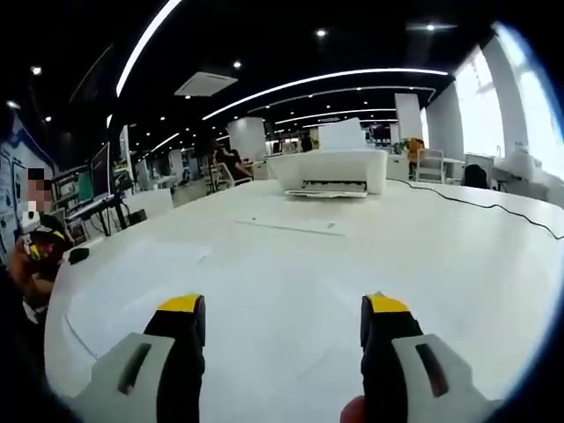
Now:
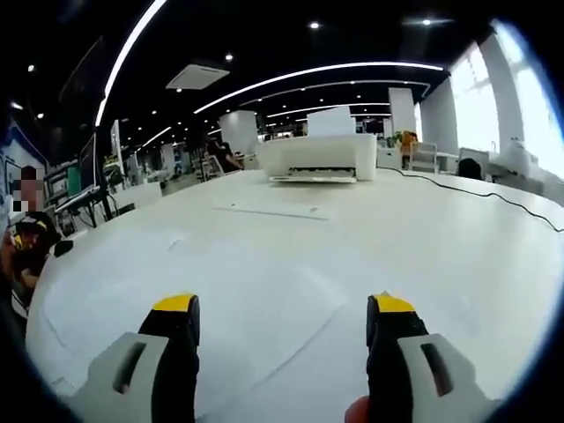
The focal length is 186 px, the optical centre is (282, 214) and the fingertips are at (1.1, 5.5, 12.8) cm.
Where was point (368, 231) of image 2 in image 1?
[381, 246]
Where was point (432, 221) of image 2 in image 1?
[437, 235]
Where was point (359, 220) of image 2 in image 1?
[373, 236]
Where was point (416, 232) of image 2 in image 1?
[423, 246]
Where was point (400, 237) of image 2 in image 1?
[409, 251]
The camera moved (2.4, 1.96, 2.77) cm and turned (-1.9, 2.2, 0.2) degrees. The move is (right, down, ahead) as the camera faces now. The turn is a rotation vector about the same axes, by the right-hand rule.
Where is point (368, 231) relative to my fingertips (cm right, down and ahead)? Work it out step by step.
Same point in image 1: (381, 246)
Lens distortion: too large to triangulate
Estimated depth: about 24.1 cm
Right of the camera: about 12.2 cm
Down from the camera: about 2.4 cm
Offset = (right, down, depth) - fingertips = (12.2, 2.4, 24.1) - (1.1, 5.5, 12.8) = (11.1, -3.1, 11.3) cm
Between the fingers? no
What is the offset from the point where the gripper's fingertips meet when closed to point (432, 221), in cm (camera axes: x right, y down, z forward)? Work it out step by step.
Same point in image 1: (437, 235)
Lens distortion: too large to triangulate
Estimated depth: about 23.1 cm
Right of the camera: about 24.6 cm
Down from the camera: about 1.2 cm
Offset = (right, down, depth) - fingertips = (24.6, 1.2, 23.1) - (1.1, 5.5, 12.8) = (23.5, -4.3, 10.3) cm
Between the fingers? no
